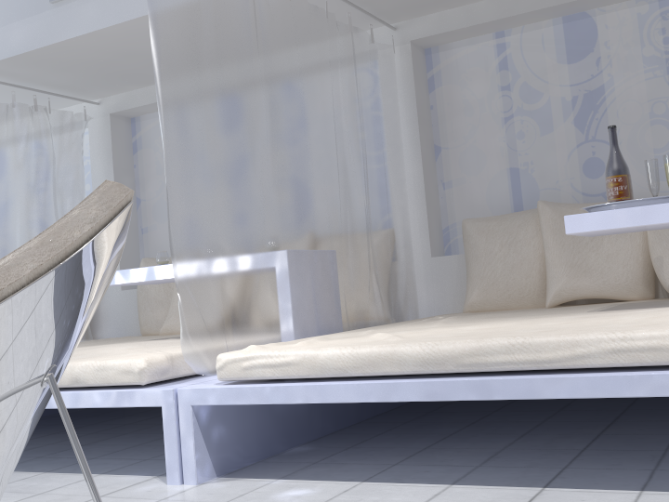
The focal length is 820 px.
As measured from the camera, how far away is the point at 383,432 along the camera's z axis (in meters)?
3.23

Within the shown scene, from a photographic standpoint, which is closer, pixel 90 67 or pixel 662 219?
pixel 662 219

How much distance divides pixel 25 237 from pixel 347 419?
2.54 meters

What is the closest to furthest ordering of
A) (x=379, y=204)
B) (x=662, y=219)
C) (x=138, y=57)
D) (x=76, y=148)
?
(x=662, y=219) → (x=379, y=204) → (x=138, y=57) → (x=76, y=148)

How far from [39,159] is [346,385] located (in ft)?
11.2

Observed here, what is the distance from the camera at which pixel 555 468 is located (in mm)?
2377

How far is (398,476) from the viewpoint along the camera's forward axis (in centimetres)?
246

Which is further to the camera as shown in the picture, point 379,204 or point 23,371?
point 379,204

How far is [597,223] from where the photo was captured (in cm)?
277

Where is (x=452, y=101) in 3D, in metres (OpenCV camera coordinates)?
(0.66, -0.83, 4.53)

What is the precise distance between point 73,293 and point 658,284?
3225 mm

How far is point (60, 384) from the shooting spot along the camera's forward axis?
2887mm

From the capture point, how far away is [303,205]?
342 cm

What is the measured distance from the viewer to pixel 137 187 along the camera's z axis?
564 centimetres

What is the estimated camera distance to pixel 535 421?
3163mm

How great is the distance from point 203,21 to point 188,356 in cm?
122

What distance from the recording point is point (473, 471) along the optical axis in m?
2.42

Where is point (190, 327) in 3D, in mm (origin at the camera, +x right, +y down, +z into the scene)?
(-462, 246, 2672)

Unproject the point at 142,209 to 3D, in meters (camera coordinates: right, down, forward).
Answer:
(-1.30, -0.28, 5.62)

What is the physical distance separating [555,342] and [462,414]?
1.50 meters

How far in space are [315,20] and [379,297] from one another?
4.33ft

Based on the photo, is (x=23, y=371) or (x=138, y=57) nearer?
(x=23, y=371)

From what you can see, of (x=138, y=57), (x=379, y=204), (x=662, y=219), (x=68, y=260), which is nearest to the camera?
(x=68, y=260)
